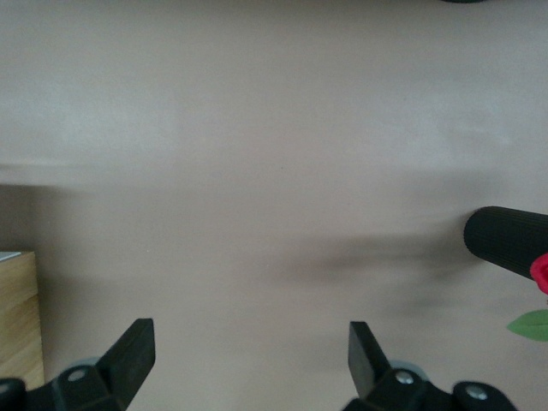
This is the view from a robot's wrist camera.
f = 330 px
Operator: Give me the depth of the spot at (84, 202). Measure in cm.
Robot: That's 56 cm.
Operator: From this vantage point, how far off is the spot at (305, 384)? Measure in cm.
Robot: 61 cm or so.
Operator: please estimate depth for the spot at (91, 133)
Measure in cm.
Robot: I'd estimate 54 cm.
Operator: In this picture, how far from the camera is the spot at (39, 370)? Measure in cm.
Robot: 59 cm.
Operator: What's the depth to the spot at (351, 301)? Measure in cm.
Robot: Maybe 59 cm.
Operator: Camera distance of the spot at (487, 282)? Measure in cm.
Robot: Maybe 60 cm.
